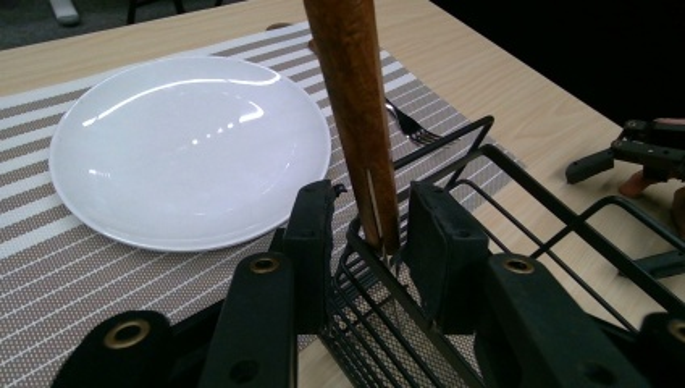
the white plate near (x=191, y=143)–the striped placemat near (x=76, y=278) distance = 12.3 cm.
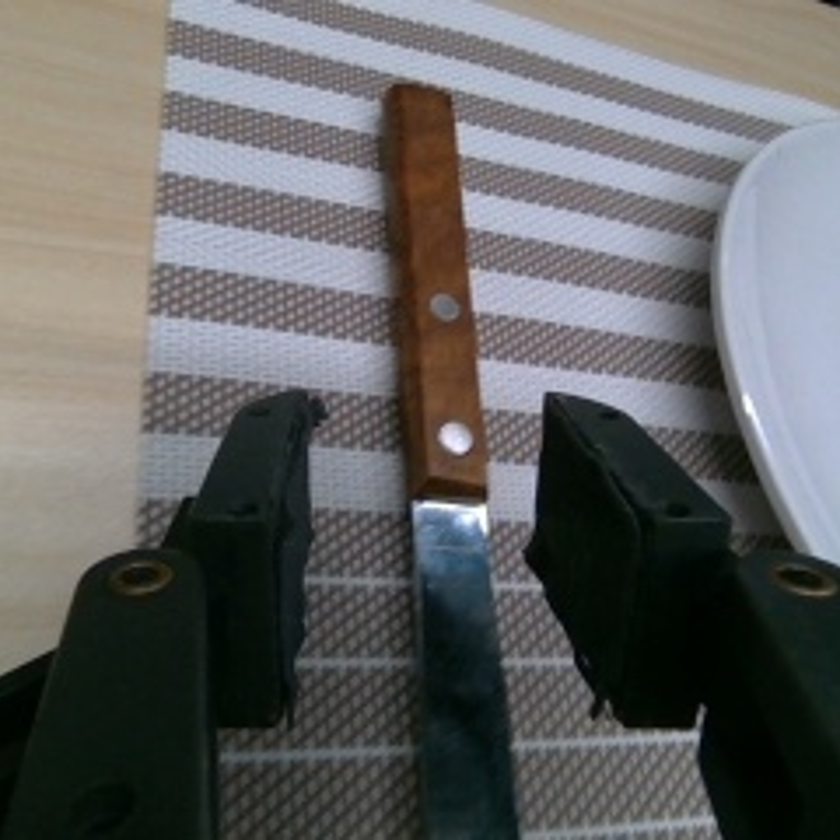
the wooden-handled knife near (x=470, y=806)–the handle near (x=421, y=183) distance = 11.5 cm.
